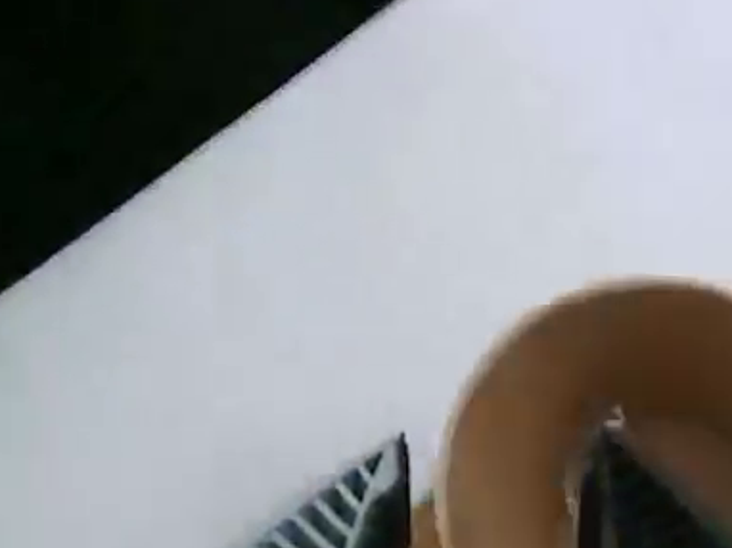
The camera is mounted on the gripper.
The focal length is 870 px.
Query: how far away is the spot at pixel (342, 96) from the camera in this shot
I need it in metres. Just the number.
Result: 0.396
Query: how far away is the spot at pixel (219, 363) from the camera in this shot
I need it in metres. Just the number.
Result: 0.371
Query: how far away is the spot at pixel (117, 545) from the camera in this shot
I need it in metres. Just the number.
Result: 0.357
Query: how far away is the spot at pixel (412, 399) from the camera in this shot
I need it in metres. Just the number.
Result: 0.345
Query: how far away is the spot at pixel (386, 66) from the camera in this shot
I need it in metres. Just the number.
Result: 0.396
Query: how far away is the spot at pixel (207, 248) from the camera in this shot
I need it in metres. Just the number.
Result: 0.389
